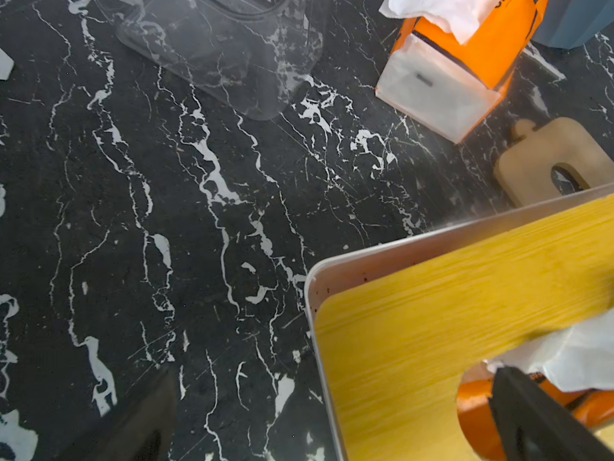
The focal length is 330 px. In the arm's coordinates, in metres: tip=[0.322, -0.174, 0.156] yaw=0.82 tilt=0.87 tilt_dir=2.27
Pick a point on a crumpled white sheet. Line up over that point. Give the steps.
Crumpled white sheet: at (613, 343)
Spot straight below the gripper: (323, 372)
Gap right in the picture ≈ 0.123 m
Gap up in the picture ≈ 0.010 m
Picture right, in the arm's axes = (cos(yaw), sin(yaw)) = (cos(0.82), sin(0.82)) = (0.682, 0.731)
Picture up, in the arm's axes = (-sin(yaw), cos(yaw)) = (-0.731, 0.682)
Move = gap right * picture right + gap up * picture up = 0.123 * (0.682, 0.731) + 0.010 * (-0.731, 0.682) = (0.077, 0.097) m
Target = tip + move = (0.322, -0.174) + (0.077, 0.097) = (0.399, -0.077) m
Distance to move = sqrt(0.077^2 + 0.097^2) = 0.124 m
Lined up before the move (within 0.02 m)? 0.124 >= 0.02, so no
